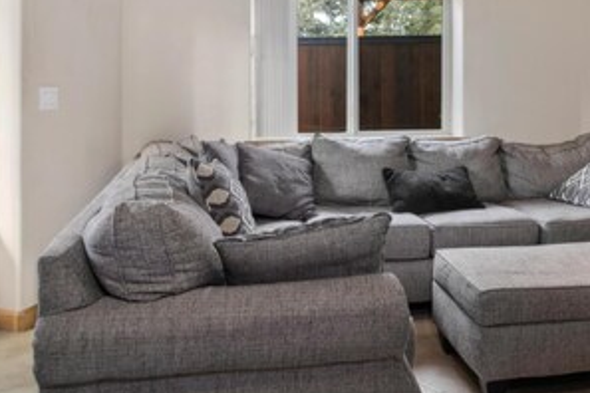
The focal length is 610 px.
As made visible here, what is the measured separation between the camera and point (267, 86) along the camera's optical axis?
4.39 m

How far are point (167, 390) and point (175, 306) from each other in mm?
215

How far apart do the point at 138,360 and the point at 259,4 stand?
3.21m

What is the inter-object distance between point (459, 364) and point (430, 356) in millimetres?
157

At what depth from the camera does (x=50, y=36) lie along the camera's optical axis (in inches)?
136

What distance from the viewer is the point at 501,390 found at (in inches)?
93.9

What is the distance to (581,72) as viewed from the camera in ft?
15.1

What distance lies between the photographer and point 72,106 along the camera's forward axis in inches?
144

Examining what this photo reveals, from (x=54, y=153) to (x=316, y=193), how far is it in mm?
1546

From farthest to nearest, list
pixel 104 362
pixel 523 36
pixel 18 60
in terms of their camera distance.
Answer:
pixel 523 36
pixel 18 60
pixel 104 362

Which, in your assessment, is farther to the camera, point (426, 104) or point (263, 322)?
point (426, 104)

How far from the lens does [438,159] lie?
13.3ft

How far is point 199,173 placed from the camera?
107 inches

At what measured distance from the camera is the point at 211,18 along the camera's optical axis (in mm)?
4175

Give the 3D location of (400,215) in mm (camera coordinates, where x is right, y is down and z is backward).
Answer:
(643, 110, -3629)

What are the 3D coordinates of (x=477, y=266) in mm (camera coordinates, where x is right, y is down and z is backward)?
(806, 307, -2614)

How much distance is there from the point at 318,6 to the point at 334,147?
1.14 m

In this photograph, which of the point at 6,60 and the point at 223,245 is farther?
the point at 6,60

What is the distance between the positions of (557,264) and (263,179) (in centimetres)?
180

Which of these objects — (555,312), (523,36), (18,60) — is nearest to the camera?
(555,312)

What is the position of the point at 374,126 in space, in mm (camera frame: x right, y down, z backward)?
(622, -546, -4621)

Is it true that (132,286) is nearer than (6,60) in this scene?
Yes

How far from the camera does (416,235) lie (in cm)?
339
